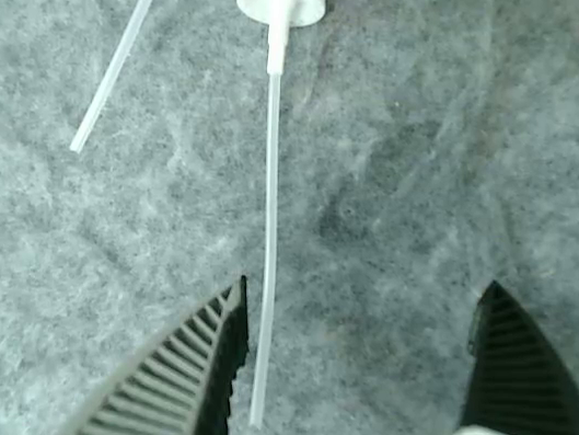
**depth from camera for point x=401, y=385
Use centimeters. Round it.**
12 cm

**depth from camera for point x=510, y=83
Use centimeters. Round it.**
12 cm

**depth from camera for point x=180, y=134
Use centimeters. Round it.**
14 cm

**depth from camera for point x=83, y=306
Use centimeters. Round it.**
14 cm

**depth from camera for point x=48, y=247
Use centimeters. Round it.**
14 cm

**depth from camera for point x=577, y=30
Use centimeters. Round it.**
12 cm

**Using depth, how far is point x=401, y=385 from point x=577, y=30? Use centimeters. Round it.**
10 cm

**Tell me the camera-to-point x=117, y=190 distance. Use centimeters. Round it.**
14 cm

